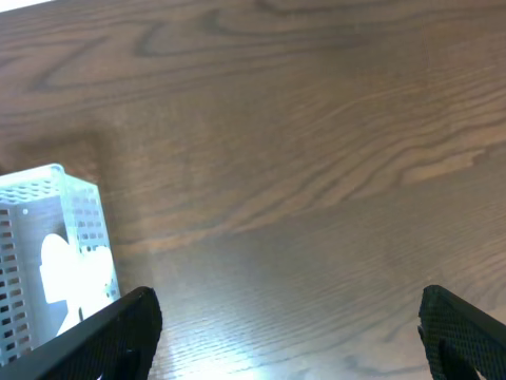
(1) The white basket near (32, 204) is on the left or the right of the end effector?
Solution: For the white basket near (32, 204), it's left.
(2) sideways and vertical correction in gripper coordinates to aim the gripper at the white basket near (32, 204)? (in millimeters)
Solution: It's 307 millimeters to the left and 117 millimeters down in the gripper's frame.
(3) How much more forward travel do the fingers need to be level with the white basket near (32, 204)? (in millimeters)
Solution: About 292 millimeters, forward only.
